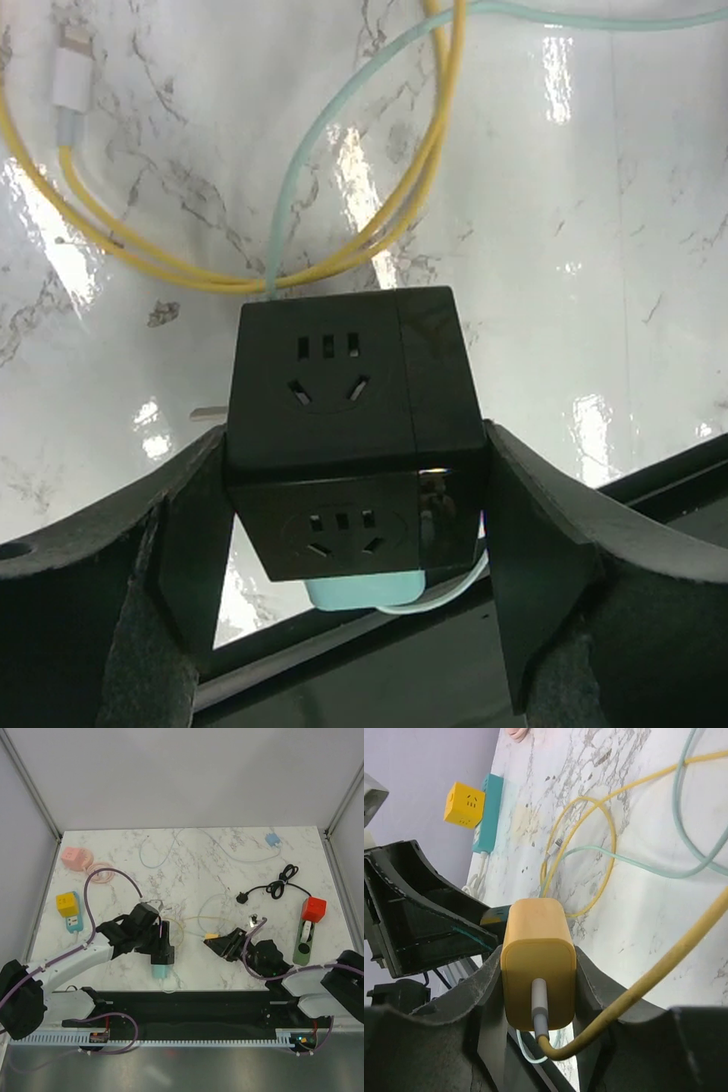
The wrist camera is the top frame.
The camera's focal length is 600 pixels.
Q1. Estimate the distance from the camera to the spot at column 215, row 525. Report lengths in millimeters.
A1. 124

Q2. Camera-to-spot at column 531, row 26 range? Report lengths in millimeters.
A2. 187

Q3. The spot at column 409, row 642 — depth? Report lengths in millimeters.
A3. 269

Q4. camera to the black cube at column 357, row 440 distance pls
Report lengths in millimeters.
A4. 130

Q5. Distance of the spot at column 245, row 188 from the lens? Report lengths in millimeters.
A5. 180

Q6. what depth is the spot at column 455, row 322 at
Report lengths in millimeters.
A6. 155

